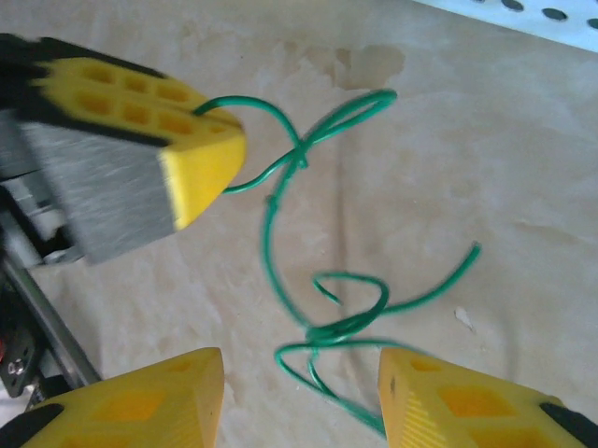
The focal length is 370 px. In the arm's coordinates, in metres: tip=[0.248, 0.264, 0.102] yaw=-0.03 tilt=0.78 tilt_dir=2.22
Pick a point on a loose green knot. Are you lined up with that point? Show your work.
Loose green knot: at (347, 323)
Going straight down, the gripper lands at: (403, 324)
Error right in the image ≈ -0.028 m
Error up in the image ≈ -0.001 m
Image right, in the arm's axes = (cos(yaw), sin(yaw)) = (cos(-0.03), sin(-0.03)) = (1.000, -0.030)
Image up, in the arm's axes = (-sin(yaw), cos(yaw)) = (0.030, 1.000)
Move = error right * image right + error up * image up = -0.028 * (1.000, -0.030) + (-0.001) * (0.030, 1.000) = (-0.028, 0.000) m
Goal = tip + move = (0.248, 0.264) + (-0.028, 0.000) = (0.220, 0.264) m
Length of the move = sqrt((-0.028)^2 + 0.000^2) = 0.028 m
Lined up (within 0.02 m)? 0.028 >= 0.02, so no
